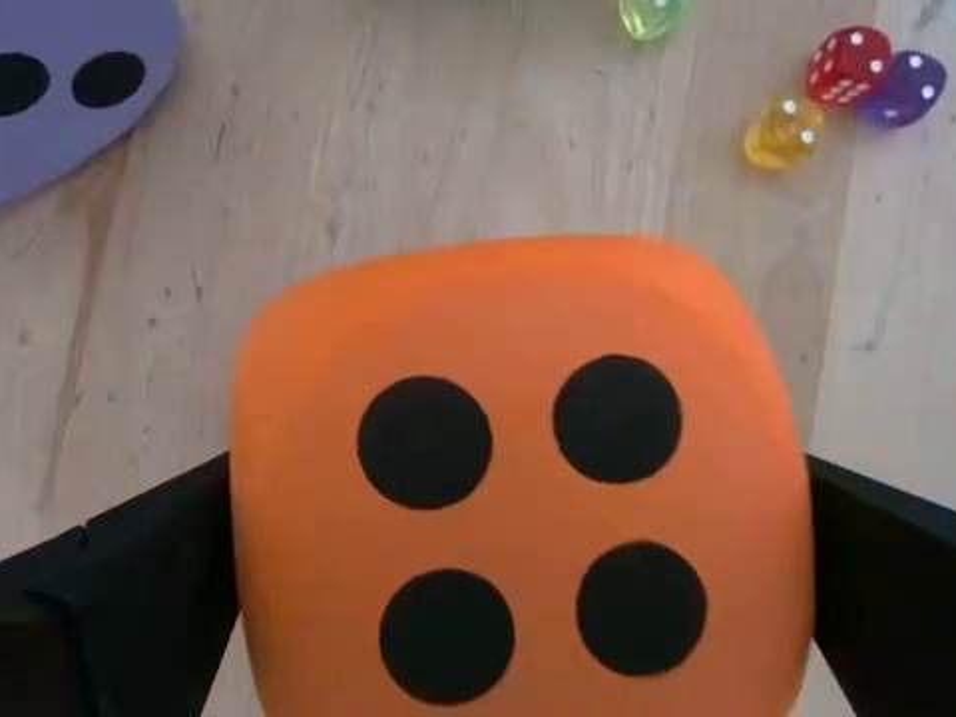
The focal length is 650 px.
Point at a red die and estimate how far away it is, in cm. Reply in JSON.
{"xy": [855, 52], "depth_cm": 16.1}
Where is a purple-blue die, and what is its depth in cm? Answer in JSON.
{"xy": [901, 102], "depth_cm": 16.3}
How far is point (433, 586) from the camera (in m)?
0.078
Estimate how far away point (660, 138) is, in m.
0.170
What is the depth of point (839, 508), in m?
0.084
